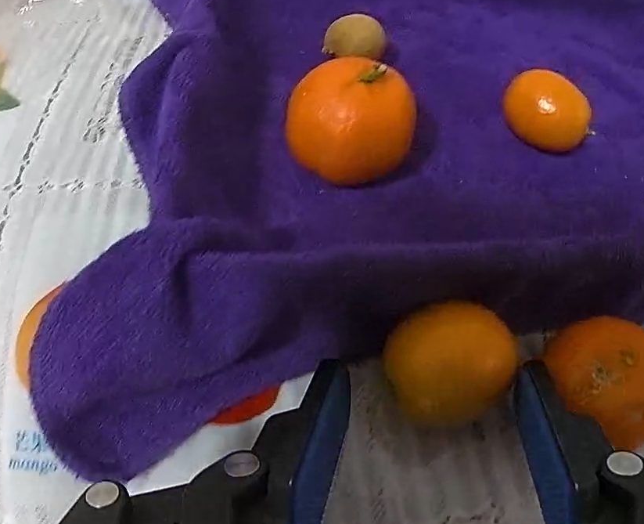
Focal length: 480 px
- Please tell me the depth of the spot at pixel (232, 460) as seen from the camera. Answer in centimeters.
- Looks like 8 centimeters.
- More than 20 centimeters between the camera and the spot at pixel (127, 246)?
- nope
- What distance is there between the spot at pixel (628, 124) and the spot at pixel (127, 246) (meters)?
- They're about 0.22 meters apart.
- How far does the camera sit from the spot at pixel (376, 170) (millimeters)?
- I'd say 147 millimeters.
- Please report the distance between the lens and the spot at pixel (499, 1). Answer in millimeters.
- Maybe 238 millimeters.
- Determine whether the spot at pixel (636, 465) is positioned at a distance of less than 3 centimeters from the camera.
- nope
